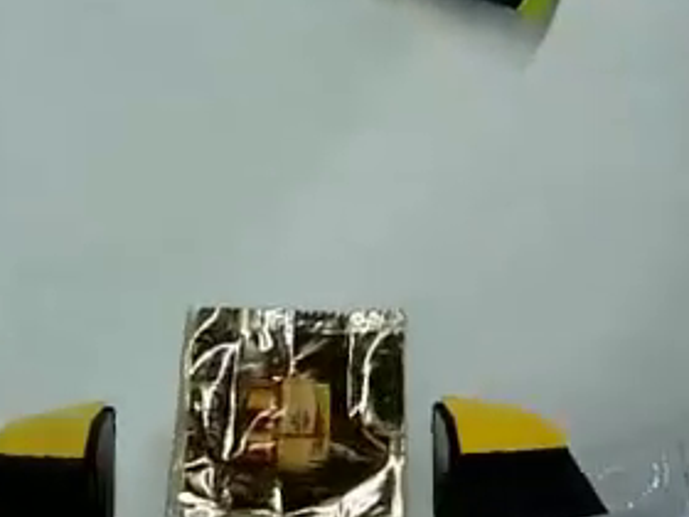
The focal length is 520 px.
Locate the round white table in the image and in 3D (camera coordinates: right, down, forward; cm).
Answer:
(23, 112), at (-13.2, -5.7, 17.9)

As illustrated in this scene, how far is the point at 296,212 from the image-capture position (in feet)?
0.508

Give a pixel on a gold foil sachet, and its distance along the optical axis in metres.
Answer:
[291,419], 0.130 metres

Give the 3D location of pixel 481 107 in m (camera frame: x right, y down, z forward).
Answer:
(0.047, -0.049, 0.166)

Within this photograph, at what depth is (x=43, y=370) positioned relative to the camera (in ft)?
0.450

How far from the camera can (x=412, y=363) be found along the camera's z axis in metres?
0.136

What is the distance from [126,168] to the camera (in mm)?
164

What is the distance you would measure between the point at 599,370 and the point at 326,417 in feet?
0.248

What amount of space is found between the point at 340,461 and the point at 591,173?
114 millimetres

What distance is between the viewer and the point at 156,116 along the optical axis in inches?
6.78

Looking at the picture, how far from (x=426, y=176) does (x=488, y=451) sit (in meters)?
0.091

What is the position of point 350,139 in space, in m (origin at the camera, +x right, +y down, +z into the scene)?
(0.002, -0.038, 0.164)

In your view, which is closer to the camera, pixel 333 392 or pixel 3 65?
pixel 333 392

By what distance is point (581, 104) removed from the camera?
0.164 m

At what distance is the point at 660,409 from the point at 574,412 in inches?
1.13

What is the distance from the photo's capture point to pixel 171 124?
0.170 m

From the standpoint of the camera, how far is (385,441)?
0.127 m

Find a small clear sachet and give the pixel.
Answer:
[677, 481]

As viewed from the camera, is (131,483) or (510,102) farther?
(510,102)

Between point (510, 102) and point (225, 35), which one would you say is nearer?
point (510, 102)
